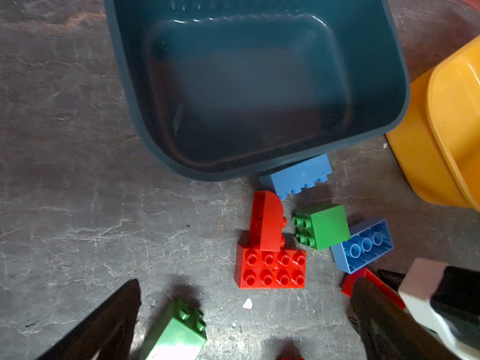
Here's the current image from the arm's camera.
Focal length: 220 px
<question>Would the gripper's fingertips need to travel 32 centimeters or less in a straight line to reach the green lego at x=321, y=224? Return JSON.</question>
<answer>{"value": true}</answer>
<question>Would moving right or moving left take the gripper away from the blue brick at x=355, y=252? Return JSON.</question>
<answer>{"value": "left"}</answer>
